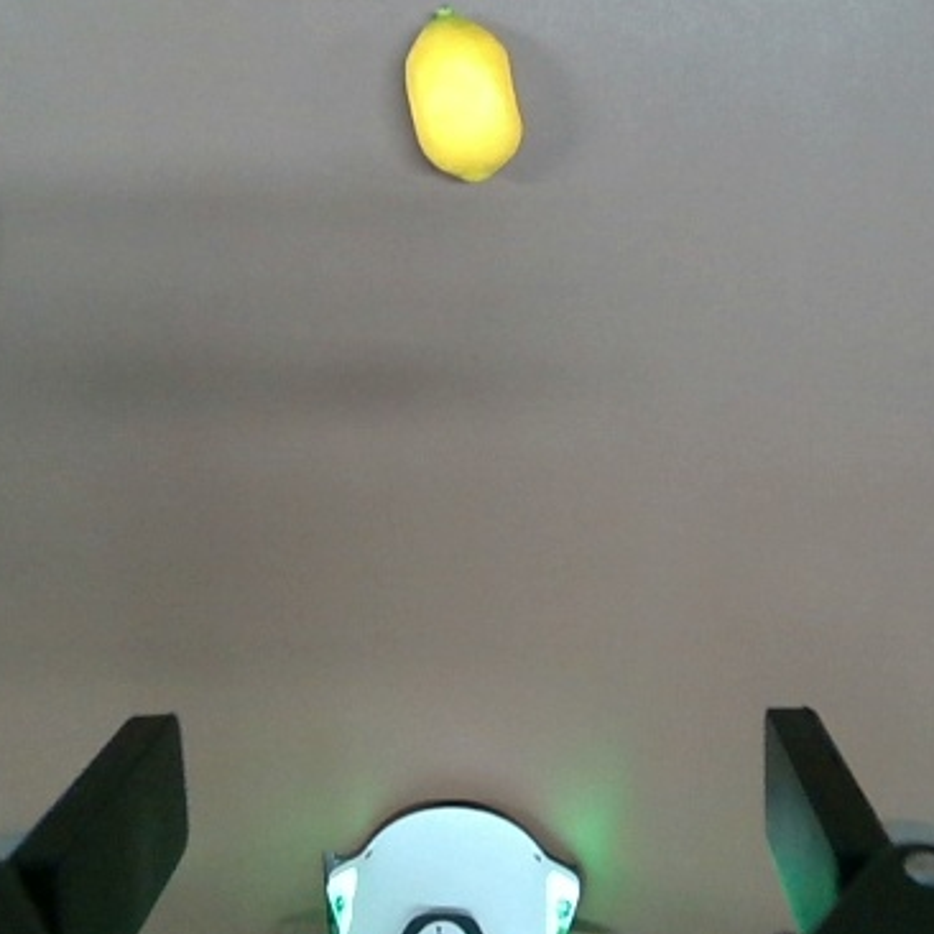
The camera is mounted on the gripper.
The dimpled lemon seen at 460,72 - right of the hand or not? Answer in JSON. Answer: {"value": false}
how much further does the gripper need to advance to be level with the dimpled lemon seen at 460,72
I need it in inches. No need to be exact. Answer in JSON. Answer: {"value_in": 15}
